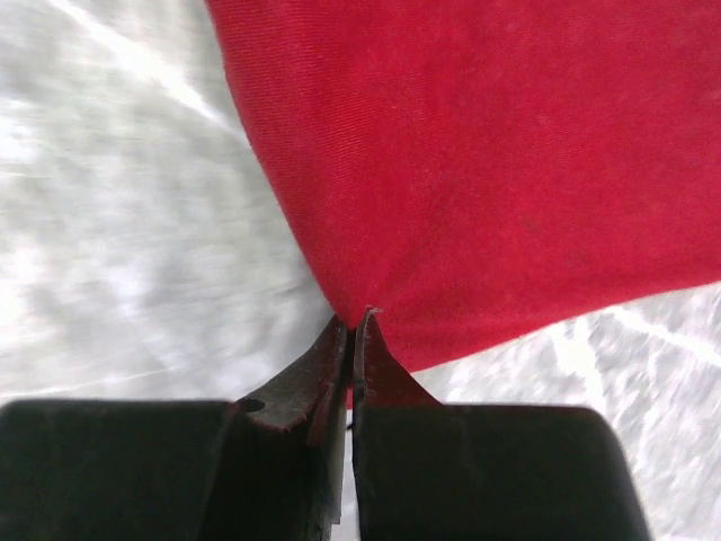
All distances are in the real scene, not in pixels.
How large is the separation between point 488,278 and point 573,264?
0.03 m

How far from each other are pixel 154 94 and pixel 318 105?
0.05m

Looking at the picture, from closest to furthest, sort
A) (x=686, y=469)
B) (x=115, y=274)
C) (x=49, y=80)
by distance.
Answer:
(x=49, y=80)
(x=115, y=274)
(x=686, y=469)

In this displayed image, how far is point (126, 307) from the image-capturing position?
14.7cm

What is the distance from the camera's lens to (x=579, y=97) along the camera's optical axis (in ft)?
0.46

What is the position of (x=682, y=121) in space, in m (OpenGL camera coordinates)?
(0.107, 0.050, -0.151)

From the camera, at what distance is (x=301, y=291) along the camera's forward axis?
6.20 inches

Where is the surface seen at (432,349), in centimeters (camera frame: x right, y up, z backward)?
(2.3, -3.0, -16.5)

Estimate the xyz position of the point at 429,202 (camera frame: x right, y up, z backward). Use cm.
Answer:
(2.0, 2.1, -14.4)

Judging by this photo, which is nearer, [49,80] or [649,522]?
[49,80]

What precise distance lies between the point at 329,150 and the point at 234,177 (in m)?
0.03

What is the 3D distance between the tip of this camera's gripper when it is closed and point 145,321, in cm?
7.1

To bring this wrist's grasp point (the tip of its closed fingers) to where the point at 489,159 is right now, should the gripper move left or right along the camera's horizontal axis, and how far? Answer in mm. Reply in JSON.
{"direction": "right", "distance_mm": 44}

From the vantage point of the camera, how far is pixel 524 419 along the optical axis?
33mm

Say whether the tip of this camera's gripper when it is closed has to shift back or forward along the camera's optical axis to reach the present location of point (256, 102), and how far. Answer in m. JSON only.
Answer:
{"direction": "back", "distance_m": 0.027}

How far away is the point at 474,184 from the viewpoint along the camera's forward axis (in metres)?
0.15

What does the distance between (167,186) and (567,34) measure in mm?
129

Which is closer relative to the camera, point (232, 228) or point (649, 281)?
point (232, 228)

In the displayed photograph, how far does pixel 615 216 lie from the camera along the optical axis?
0.526ft

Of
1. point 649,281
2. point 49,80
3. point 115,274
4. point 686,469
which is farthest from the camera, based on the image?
point 686,469

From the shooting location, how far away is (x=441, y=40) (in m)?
0.13

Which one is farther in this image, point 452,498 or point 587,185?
point 587,185

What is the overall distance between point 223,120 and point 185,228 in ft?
0.12

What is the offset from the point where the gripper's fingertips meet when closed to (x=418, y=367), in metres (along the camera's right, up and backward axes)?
(0.024, -0.020, -0.020)

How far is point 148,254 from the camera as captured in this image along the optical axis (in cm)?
14.1

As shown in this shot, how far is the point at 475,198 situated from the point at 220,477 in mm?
130

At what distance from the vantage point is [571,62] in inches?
5.37
